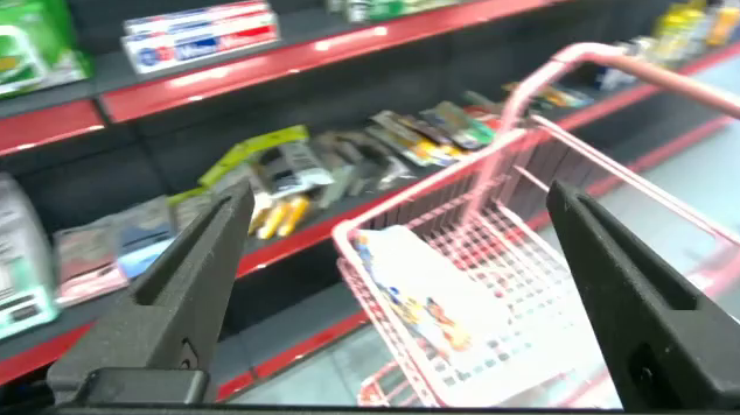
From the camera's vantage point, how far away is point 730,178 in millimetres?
1711

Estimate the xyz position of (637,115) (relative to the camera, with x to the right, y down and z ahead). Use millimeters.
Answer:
(1216, -417, 1753)

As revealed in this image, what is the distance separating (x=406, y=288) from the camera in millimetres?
569

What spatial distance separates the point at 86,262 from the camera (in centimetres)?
82.8

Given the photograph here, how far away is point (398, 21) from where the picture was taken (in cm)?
69.8

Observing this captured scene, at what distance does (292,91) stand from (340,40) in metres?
0.38

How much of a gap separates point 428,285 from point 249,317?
79.8 cm

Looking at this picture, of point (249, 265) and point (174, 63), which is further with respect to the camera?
point (249, 265)

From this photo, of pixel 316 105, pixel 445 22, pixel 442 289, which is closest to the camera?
pixel 442 289

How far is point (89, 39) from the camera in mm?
762

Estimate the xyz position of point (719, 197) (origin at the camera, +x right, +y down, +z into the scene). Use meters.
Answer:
(1.482, -0.042, 1.641)

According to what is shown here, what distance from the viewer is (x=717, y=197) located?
5.387 feet

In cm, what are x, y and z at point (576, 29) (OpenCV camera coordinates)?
(73.4, -63.7, 137.5)

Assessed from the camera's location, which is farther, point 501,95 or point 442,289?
point 501,95

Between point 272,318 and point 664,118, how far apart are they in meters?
1.90

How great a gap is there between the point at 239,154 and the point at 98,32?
363 mm

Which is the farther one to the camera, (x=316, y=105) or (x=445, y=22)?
(x=316, y=105)

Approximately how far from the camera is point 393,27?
0.70 metres

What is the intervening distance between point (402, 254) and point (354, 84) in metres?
0.66

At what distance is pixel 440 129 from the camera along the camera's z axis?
1.16 meters

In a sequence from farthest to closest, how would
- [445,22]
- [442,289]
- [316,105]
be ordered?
[316,105] → [445,22] → [442,289]

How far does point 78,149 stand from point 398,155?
76.0cm

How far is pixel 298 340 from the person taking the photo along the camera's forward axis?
1.11m
